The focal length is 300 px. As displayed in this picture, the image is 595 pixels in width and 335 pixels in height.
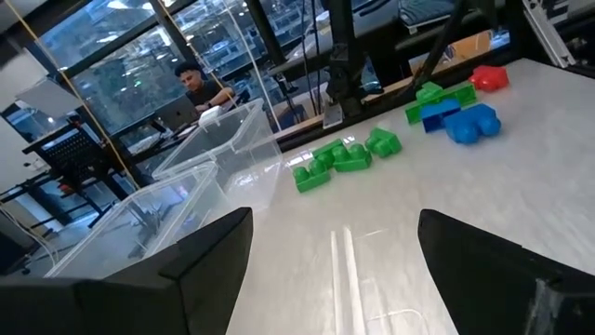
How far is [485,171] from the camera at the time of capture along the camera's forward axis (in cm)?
38.3

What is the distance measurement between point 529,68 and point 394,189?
37.8 cm

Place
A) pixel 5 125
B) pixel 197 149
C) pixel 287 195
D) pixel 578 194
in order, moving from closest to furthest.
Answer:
pixel 578 194 → pixel 287 195 → pixel 197 149 → pixel 5 125

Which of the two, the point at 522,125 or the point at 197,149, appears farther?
the point at 197,149

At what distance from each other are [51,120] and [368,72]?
148.94 inches

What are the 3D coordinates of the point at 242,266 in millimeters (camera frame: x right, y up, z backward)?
(-18, -30, -95)

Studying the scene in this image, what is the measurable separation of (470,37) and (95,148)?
2445 millimetres

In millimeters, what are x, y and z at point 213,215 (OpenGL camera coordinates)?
(-117, -60, -404)

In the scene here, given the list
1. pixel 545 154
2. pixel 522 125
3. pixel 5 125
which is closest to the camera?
pixel 545 154

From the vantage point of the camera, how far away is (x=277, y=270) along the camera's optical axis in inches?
16.01

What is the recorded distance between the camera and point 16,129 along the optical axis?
320.2cm

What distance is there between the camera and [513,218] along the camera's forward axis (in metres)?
0.31

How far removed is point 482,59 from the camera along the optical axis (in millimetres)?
652

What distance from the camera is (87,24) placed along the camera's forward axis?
10.445ft

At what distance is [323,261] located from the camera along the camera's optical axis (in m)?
0.38

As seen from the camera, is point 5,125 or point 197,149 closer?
point 197,149

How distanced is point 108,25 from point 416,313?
4.01 m

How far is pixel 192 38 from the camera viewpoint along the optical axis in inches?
128.52

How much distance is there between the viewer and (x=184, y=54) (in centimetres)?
333.4

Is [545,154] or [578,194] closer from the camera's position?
[578,194]

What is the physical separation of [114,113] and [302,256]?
3.88 metres

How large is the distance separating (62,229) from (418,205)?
4.79m

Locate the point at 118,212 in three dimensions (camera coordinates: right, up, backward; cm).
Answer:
(-27.8, -6.4, -45.7)
